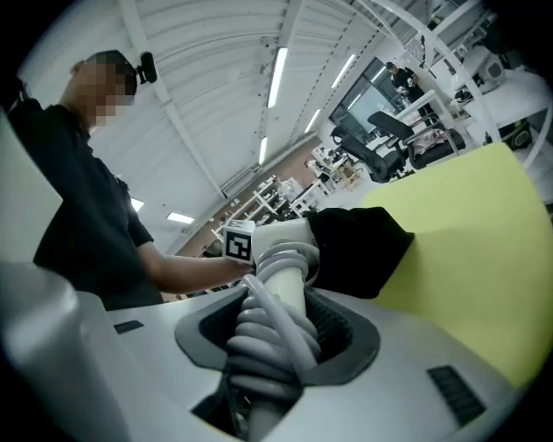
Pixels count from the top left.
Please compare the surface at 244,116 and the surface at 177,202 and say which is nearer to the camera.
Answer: The surface at 244,116
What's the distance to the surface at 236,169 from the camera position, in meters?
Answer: About 4.35m
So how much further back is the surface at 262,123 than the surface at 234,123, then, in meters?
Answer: About 0.66m
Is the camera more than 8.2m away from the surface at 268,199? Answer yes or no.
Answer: No
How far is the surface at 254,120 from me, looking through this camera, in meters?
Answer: About 2.81m
